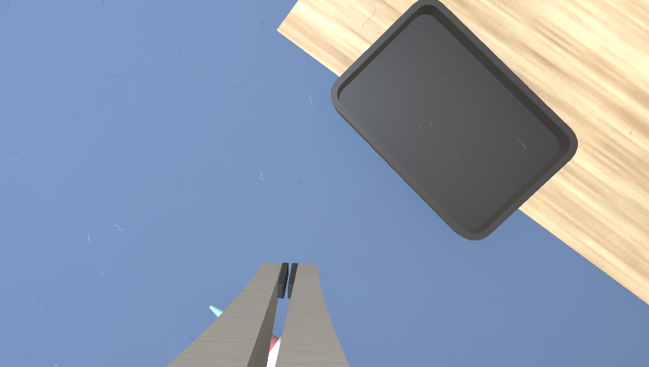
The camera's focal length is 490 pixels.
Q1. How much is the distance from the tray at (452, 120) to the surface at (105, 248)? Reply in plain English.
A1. Somewhere around 8.1 in.

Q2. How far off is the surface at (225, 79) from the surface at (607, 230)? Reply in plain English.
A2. Estimated: 8.5 in.

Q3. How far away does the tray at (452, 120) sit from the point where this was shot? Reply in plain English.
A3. Depth: 10.0 in.

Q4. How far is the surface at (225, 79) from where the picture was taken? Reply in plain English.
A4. Looks like 10.7 in.

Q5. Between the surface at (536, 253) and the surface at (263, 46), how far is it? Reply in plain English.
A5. 7.2 in

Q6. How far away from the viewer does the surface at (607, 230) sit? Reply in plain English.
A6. 9.8 in, roughly.

